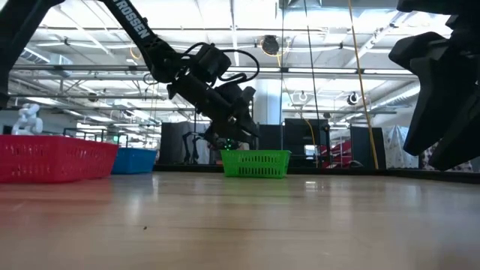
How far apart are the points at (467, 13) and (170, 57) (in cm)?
43.4
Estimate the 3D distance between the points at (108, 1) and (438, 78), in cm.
53.0
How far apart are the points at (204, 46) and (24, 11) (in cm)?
31.2
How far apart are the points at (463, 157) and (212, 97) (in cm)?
41.9
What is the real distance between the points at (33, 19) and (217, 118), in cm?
36.7
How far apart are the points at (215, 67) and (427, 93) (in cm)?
40.8
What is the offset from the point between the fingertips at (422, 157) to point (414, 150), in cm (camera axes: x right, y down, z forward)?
0.3, -0.4, 1.3
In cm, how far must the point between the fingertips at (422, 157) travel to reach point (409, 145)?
1.5
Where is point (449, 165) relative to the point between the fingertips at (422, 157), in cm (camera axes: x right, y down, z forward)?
0.5, 0.4, -1.8
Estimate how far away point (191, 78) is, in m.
0.508
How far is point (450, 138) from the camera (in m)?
0.162
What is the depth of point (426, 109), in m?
0.193
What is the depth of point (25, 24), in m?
0.411
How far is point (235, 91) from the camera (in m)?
0.561
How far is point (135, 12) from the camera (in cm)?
48.0
